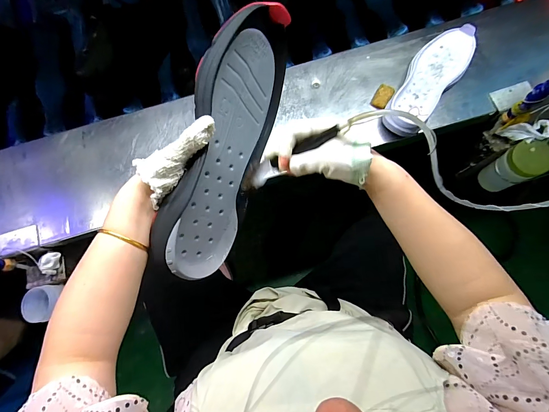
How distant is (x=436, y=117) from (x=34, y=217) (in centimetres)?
85.4

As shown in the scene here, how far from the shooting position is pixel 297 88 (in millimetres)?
618

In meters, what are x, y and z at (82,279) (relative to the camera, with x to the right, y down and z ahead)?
(-0.208, 0.080, 0.308)

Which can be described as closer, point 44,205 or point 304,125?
point 304,125

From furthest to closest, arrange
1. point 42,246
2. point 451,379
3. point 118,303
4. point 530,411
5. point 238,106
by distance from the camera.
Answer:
point 42,246 > point 238,106 > point 118,303 > point 451,379 > point 530,411

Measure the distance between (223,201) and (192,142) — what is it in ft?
0.331

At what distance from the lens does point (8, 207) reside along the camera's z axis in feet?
1.941

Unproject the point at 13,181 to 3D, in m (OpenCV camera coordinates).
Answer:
(-0.549, -0.051, 0.599)

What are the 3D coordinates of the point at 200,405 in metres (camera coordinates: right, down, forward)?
(-0.066, 0.178, 0.254)

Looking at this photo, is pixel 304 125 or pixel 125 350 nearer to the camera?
pixel 304 125

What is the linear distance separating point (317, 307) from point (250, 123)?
1.004 ft

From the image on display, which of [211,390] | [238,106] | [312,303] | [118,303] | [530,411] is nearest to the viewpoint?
[530,411]

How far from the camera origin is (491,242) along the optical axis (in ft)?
4.115

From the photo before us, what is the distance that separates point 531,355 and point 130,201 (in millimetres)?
392

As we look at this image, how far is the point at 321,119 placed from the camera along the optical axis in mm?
326

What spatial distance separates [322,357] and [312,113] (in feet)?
1.548

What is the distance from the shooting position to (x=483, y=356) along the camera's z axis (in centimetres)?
24.1

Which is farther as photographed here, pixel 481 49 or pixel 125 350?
pixel 481 49

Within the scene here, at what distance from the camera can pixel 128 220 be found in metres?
0.329

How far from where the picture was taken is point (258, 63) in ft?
1.224

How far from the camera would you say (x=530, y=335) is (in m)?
0.238

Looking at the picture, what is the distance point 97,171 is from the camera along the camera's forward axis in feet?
1.951

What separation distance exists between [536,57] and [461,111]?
20.4 centimetres
